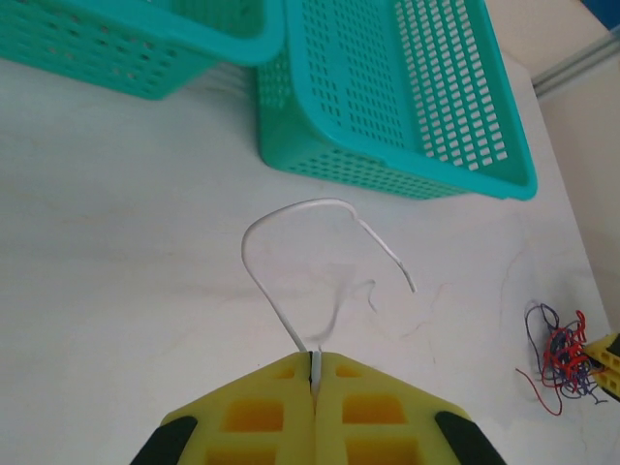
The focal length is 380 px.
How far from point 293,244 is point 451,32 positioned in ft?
1.01

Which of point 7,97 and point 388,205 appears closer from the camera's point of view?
point 7,97

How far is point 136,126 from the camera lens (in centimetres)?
25.2

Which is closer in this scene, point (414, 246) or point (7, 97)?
point (7, 97)

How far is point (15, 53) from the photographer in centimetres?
20.6

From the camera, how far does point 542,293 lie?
50.3 centimetres

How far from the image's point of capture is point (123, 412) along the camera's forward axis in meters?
0.20

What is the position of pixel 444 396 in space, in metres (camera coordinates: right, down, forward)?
(0.120, 0.148, 0.341)

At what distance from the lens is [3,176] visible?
0.662ft

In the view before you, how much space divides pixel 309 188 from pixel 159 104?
131 mm

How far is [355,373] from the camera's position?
3.15 inches

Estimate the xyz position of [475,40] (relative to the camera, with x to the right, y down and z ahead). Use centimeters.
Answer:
(17.3, -20.1, 39.6)

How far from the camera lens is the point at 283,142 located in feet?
0.87

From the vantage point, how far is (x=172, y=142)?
0.26 m

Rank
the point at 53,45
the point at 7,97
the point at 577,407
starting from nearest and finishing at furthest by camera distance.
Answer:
the point at 53,45, the point at 7,97, the point at 577,407

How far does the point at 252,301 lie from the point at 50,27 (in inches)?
7.35

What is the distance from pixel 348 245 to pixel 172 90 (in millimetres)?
180
